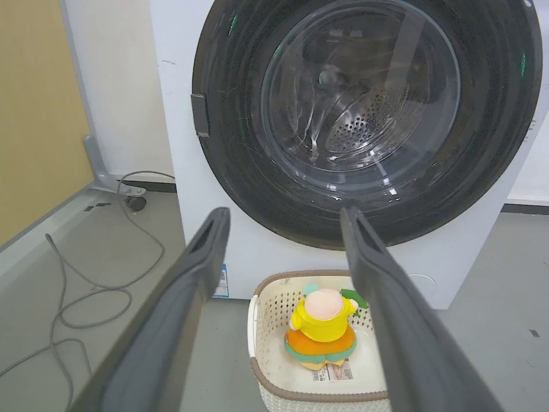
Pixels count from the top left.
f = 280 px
what is distance of pixel (x=211, y=349) to the camera 621 mm
camera distance: pixel (x=372, y=117) less than pixel (x=127, y=187)? Return a boolean. True
In the actual world, pixel (x=211, y=349) is how far from pixel (x=202, y=353)? 21 mm
So how far away from us is pixel (x=261, y=313) in this picture? 560 mm
Depth check: which is nearer the camera, pixel (x=202, y=353) or pixel (x=284, y=171)? Pixel (x=284, y=171)
In this picture, how far from the camera is pixel (x=148, y=205)? 1116 mm
Pixel (x=372, y=117) and pixel (x=284, y=171): distance? 181 mm
